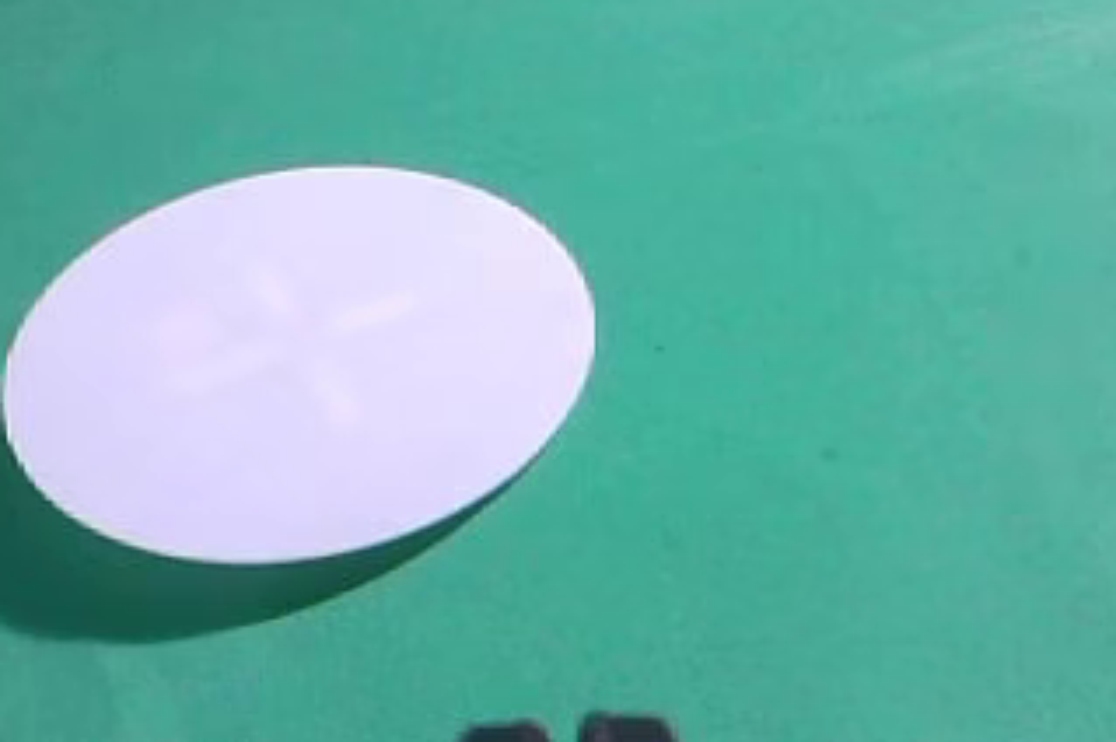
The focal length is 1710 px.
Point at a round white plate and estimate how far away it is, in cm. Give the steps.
Location: (295, 369)
Opposite edges: (8, 365), (589, 365)
Size in pixels = 589 - 8 = 581 px
True size ~ 11.8 cm
Distance from the camera = focal length * true size / size in pixels = 1710 * 11.8 / 581 = 34.7 cm
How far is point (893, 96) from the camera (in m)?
0.381
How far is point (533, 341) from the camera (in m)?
0.338
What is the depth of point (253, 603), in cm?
30.5
